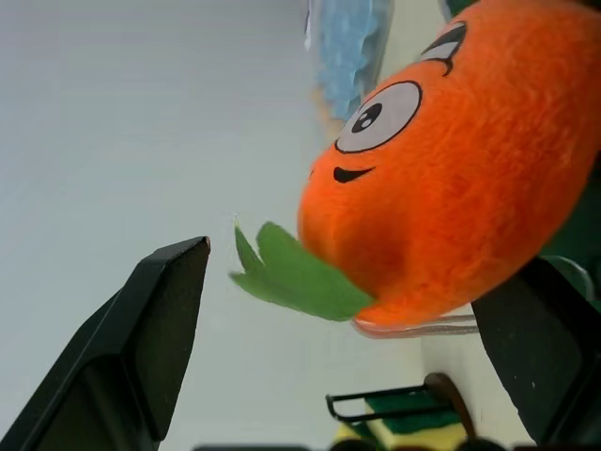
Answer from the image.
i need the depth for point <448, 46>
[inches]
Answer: approx. 3.6 inches
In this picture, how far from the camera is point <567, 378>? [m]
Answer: approx. 0.063 metres
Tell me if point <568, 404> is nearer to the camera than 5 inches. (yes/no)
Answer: yes
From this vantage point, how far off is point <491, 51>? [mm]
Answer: approx. 83 millimetres
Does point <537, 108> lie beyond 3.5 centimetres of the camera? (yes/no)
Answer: yes
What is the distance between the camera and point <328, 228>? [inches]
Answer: approx. 3.5 inches
